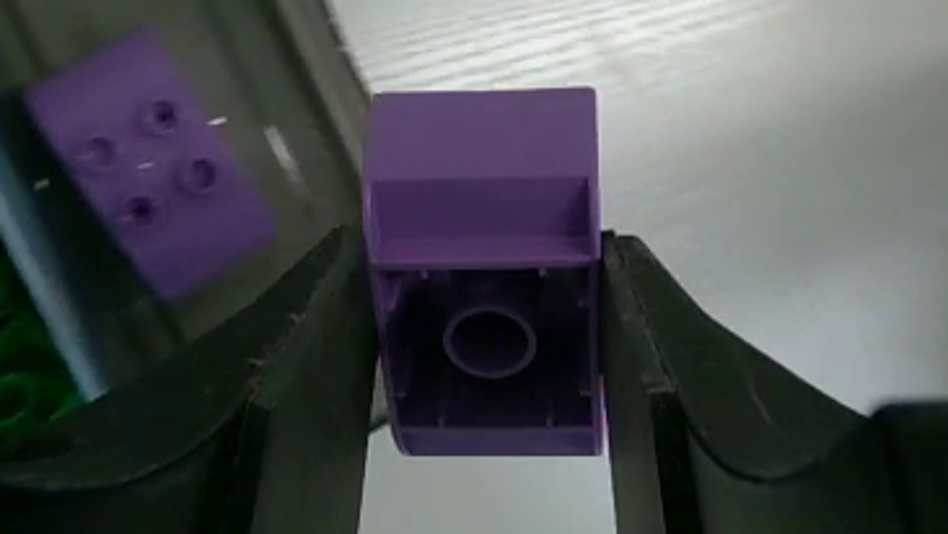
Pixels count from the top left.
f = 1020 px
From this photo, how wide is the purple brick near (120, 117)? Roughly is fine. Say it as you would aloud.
Three centimetres.
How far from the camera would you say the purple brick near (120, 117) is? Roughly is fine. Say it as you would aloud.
Twenty-four centimetres.
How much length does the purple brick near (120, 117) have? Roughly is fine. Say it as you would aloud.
Six centimetres.
